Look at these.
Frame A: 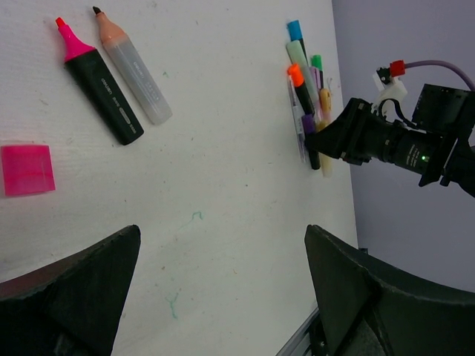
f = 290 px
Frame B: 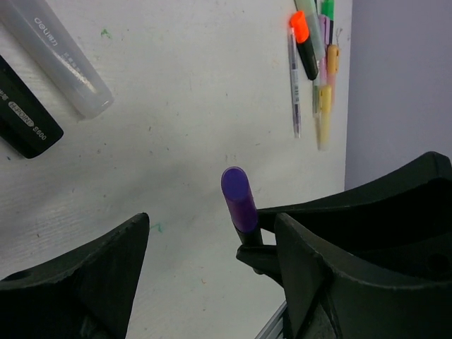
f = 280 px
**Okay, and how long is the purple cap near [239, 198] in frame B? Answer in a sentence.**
That's around 43mm.

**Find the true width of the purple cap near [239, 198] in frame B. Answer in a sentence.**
I'd estimate 15mm.

